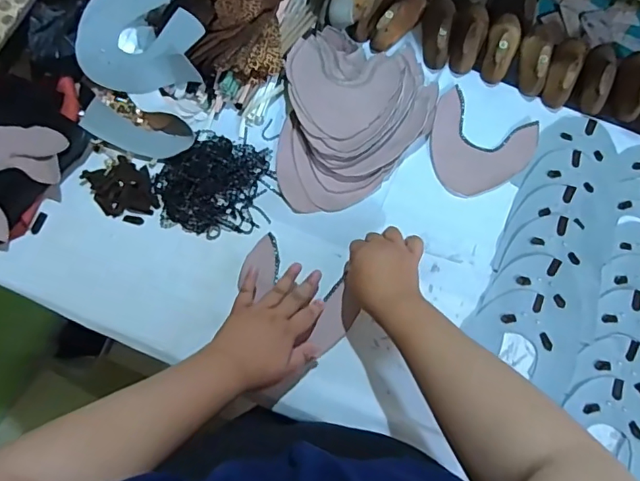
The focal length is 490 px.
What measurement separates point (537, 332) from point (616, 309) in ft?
0.400

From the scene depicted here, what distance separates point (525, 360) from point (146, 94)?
0.660 meters

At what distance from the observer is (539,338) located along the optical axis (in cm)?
65.4

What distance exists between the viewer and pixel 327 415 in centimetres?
62.8

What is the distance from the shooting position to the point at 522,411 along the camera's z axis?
1.333 ft

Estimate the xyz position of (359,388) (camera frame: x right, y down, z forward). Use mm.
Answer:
(52, 185, 633)

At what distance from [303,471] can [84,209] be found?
54.4 cm

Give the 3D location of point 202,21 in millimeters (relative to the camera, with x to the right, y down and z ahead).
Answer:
(-178, -338, 728)

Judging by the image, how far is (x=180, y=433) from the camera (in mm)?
488

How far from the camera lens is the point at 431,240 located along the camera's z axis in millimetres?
694

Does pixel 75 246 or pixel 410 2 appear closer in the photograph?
pixel 75 246

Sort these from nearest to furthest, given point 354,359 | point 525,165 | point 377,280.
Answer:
point 377,280 → point 354,359 → point 525,165

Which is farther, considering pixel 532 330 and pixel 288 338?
pixel 532 330

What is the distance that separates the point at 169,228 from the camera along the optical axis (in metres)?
0.693

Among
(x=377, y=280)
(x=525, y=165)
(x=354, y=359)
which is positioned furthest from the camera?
(x=525, y=165)

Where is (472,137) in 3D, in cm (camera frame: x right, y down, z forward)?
(24.1, -16.3, 73.6)

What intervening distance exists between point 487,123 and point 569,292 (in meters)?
0.280

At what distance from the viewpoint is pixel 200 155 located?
0.693m

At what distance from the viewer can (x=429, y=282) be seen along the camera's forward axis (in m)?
0.677

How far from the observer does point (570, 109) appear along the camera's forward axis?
0.743m

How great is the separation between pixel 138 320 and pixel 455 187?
18.77 inches

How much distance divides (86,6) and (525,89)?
67.8 centimetres
